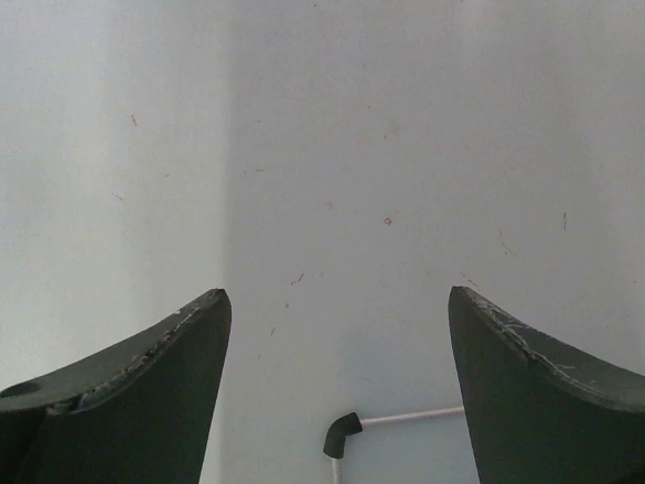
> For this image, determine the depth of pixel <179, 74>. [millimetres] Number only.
254
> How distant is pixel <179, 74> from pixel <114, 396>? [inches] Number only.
8.5
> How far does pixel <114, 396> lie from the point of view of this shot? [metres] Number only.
0.077
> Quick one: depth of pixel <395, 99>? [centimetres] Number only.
26.2
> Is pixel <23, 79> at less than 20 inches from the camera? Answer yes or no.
yes
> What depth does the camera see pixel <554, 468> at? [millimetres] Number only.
75
